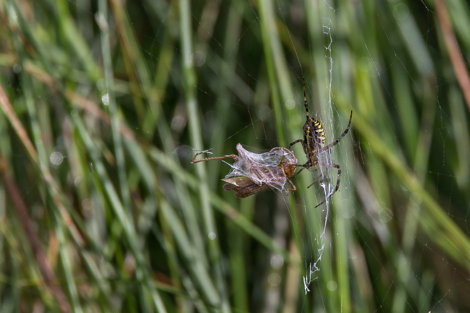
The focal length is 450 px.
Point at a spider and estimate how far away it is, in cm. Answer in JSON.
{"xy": [317, 146], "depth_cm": 14.8}
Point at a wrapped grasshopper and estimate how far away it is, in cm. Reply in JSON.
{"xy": [258, 171], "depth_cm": 13.0}
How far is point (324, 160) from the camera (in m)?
0.152
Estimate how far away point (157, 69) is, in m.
0.169
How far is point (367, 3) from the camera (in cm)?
13.9
